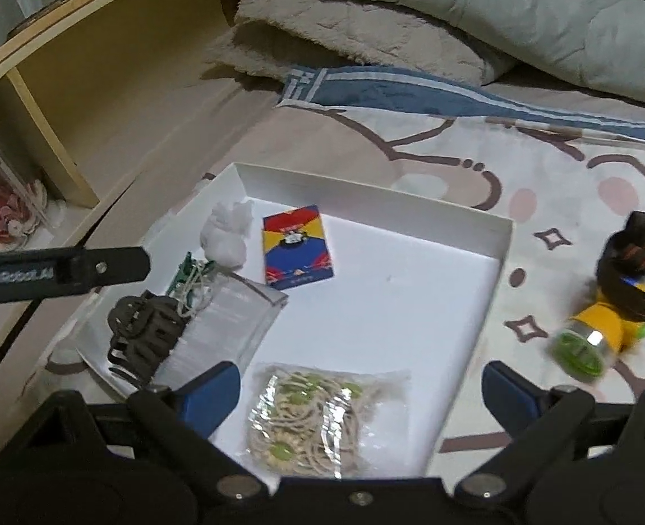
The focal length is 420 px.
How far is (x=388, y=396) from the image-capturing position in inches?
11.14

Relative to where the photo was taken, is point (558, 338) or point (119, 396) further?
point (119, 396)

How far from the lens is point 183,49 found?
0.871 meters

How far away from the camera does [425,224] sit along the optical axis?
376 mm

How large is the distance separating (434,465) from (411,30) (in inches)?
21.63

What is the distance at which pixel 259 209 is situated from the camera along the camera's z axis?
0.473 m

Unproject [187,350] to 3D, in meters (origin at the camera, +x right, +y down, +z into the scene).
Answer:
(-0.113, 0.072, 0.331)

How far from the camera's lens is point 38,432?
0.067 meters

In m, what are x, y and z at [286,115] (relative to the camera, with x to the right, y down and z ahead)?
(-0.052, -0.202, 0.556)

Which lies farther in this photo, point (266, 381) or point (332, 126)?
point (332, 126)

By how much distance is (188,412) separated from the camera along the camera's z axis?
0.100 m

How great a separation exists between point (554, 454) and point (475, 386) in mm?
240

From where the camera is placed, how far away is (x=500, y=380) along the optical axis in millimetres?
112

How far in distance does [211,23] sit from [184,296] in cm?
84.2

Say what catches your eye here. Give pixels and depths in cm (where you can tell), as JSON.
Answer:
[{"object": "yellow headlamp", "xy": [613, 323], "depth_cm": 23.6}, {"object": "clear plastic bag", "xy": [232, 323]}, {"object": "white wad", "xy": [225, 233], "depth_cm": 41.1}, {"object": "shallow white tray", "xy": [490, 266], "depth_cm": 34.9}]

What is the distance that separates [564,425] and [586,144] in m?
0.420

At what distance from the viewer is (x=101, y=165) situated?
0.663m

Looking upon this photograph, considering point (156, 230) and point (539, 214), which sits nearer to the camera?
point (539, 214)
